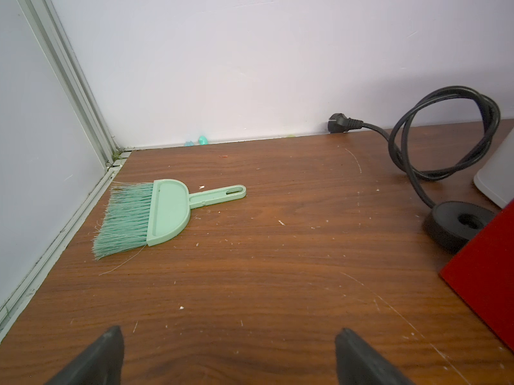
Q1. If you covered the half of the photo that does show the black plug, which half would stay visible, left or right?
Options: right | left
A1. left

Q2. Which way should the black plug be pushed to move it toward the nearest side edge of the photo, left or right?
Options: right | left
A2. right

